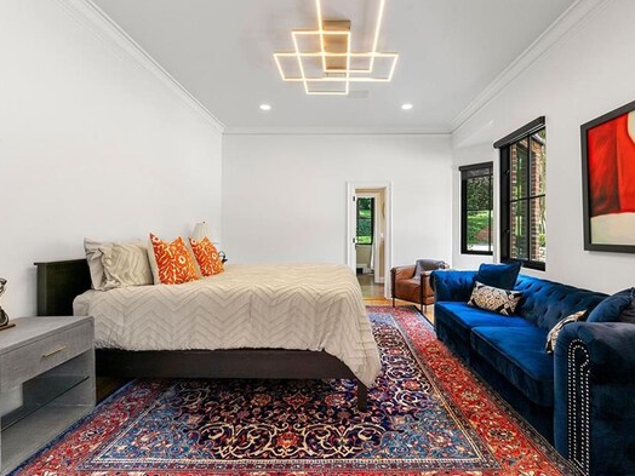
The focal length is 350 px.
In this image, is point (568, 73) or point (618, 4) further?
point (568, 73)

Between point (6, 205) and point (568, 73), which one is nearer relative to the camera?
point (6, 205)

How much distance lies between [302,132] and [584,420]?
208 inches

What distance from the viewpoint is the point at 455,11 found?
2.64 meters

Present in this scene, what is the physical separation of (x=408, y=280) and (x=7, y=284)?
176 inches

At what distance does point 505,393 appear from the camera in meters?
2.19

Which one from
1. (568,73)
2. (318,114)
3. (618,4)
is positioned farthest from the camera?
(318,114)

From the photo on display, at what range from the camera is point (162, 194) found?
402cm

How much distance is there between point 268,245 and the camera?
5.96 meters

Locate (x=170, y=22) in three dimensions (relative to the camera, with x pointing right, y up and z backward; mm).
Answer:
(-1213, 1788, -2907)

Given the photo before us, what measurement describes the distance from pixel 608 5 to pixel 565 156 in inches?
42.3

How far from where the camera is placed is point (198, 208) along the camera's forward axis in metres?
5.04

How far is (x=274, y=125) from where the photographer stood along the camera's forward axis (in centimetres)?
572

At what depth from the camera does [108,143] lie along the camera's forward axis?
3119 mm

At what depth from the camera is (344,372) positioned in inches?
89.9

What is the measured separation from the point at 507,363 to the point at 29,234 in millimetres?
3170

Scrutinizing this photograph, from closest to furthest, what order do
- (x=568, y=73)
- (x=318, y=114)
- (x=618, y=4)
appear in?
(x=618, y=4), (x=568, y=73), (x=318, y=114)

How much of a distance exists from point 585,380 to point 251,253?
16.7 feet

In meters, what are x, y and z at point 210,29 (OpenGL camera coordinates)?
(-0.91, 1.79, -2.99)

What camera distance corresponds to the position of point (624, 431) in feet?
4.67

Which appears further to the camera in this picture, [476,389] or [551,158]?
[551,158]

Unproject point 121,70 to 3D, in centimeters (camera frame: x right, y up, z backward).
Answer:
(-180, 155, -328)

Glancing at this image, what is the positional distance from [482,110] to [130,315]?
15.0 feet
